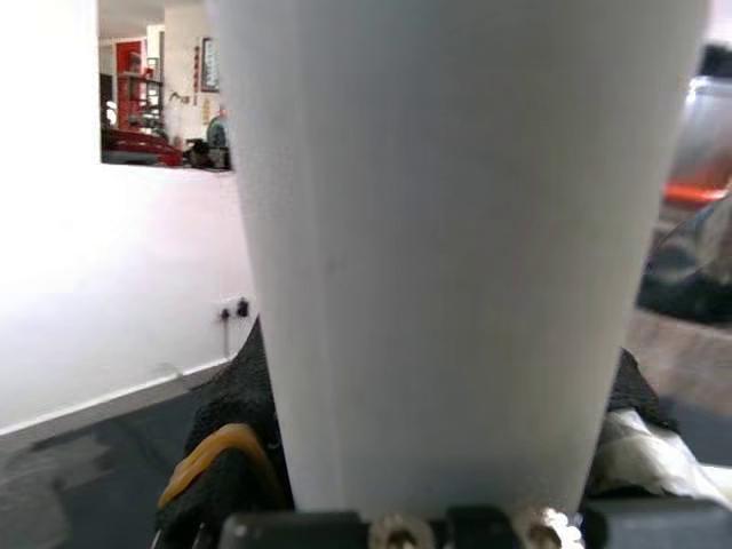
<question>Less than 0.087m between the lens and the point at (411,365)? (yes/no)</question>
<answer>yes</answer>
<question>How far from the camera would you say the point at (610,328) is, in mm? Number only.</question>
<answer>62</answer>
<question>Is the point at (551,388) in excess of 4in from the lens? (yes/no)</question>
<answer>no</answer>
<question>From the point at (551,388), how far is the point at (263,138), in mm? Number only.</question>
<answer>48</answer>
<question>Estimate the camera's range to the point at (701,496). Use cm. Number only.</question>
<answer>6.4</answer>
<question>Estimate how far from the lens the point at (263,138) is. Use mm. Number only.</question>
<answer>55</answer>
